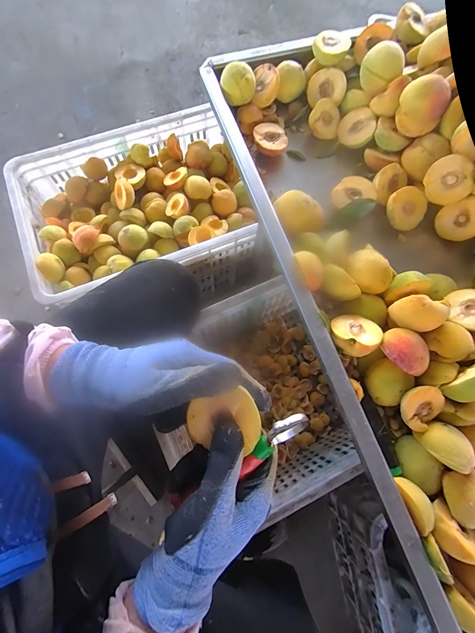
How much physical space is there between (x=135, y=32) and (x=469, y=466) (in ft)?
5.72

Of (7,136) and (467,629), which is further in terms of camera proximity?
(7,136)

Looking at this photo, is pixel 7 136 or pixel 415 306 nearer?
pixel 415 306

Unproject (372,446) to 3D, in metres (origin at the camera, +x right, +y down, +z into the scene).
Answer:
(0.148, 0.143, 0.321)

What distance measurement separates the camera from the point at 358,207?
441 millimetres

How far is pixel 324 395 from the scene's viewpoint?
777 millimetres

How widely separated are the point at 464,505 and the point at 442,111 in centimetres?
51.6

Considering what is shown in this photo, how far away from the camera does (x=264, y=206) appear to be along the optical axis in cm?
41.0

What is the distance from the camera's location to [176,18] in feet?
4.01

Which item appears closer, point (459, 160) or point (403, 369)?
point (403, 369)

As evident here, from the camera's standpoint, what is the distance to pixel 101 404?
0.22 metres

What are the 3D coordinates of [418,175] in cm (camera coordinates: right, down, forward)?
(27.9, -21.7, 45.6)

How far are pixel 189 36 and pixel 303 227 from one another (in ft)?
4.29

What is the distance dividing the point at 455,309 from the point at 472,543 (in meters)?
0.26

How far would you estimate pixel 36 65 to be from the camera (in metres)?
1.23

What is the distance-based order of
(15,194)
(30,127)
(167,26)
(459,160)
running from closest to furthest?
1. (459,160)
2. (15,194)
3. (30,127)
4. (167,26)

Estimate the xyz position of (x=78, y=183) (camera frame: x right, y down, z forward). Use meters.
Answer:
(-0.393, -0.328, 0.725)

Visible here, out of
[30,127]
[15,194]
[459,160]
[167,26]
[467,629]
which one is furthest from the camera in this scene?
[167,26]

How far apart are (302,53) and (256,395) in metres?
0.59

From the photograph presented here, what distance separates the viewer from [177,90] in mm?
1111

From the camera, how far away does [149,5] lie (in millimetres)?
1301

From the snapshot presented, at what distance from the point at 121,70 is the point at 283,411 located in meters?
1.40

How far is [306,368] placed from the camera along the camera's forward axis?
0.80 metres
